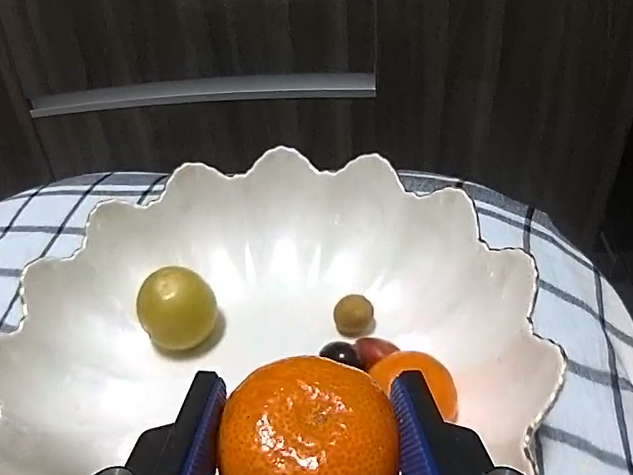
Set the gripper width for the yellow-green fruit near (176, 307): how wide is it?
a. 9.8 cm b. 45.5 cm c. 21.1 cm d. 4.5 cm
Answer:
d
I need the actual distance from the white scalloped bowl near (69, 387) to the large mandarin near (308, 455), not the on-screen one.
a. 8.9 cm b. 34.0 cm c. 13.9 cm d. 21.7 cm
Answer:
d
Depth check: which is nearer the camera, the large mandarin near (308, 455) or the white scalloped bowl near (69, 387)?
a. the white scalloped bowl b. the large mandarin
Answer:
b
